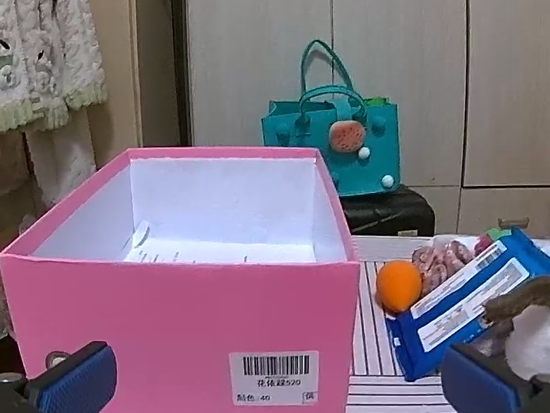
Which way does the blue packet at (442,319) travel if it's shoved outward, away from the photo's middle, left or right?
Right.
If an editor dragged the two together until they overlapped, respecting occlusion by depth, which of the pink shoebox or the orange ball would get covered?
The orange ball.
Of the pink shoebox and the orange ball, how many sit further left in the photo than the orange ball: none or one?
One.
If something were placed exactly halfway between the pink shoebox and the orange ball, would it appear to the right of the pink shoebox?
Yes.
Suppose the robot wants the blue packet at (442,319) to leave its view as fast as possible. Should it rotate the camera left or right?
Left.
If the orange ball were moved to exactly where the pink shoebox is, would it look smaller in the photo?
No.
